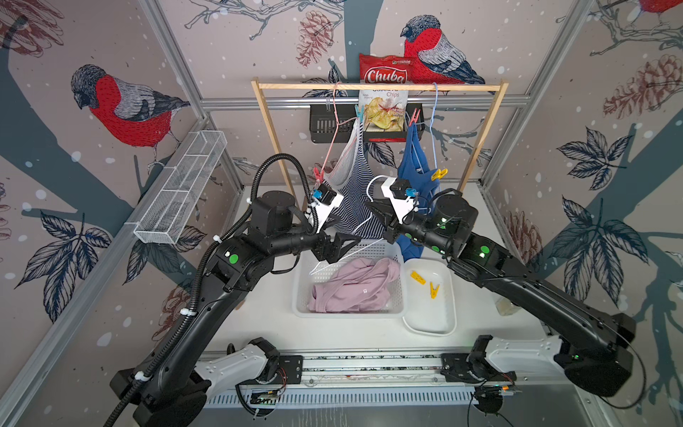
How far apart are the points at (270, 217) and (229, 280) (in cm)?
11.4
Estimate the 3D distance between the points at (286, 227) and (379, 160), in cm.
83.4
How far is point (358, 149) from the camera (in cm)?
88.2
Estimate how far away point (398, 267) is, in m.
0.843
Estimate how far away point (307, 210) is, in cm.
49.1
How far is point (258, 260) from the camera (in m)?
0.419
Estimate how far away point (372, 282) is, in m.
0.862
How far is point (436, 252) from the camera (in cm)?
51.2
